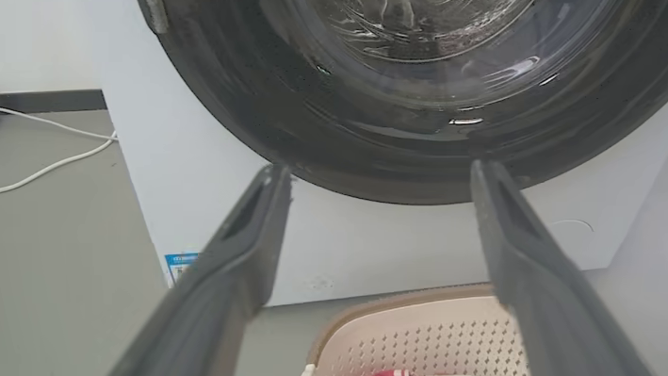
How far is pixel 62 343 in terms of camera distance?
0.66m

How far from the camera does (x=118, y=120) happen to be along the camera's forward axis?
0.44 metres

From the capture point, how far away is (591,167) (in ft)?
1.70

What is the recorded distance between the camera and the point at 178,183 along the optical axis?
49.1 cm

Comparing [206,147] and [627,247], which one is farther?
[627,247]

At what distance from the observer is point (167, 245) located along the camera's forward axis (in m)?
0.55

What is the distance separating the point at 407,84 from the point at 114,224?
600mm

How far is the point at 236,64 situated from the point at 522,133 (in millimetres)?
278

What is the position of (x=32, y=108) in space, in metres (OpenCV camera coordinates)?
(-0.680, -0.182, 1.105)

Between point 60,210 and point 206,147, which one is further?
point 60,210

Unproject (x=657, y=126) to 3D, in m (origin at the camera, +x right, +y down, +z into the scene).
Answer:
(0.375, -0.069, 0.487)

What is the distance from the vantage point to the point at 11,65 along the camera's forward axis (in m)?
1.03

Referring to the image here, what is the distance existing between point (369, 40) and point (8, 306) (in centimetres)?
64.4

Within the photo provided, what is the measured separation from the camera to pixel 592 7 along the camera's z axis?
0.38 metres

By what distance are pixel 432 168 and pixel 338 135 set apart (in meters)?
0.10

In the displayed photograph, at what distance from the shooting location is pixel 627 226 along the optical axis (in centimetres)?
60.2

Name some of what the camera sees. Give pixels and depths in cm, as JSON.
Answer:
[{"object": "basket", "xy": [402, 330], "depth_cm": 50.6}]

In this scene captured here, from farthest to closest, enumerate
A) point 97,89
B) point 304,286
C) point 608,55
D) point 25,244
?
point 97,89
point 25,244
point 304,286
point 608,55
